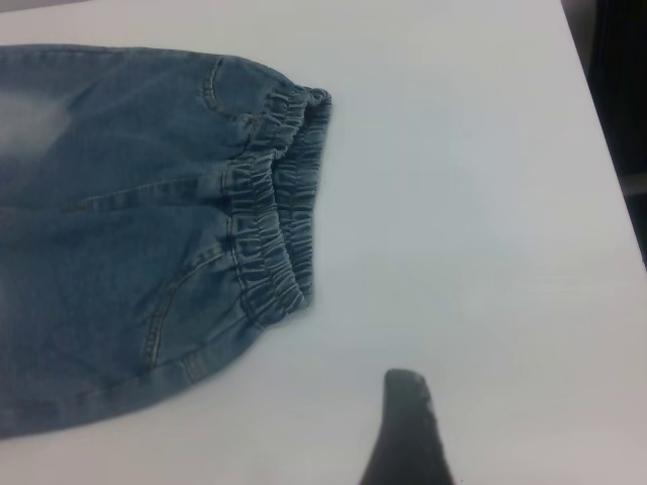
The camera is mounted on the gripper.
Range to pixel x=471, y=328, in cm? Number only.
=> 43.9
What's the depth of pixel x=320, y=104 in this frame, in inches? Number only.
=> 22.5
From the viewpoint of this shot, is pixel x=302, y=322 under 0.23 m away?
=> No
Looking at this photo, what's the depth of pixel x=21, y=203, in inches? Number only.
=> 21.7
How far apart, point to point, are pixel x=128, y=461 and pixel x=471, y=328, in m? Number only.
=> 0.254
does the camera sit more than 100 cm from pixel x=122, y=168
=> No
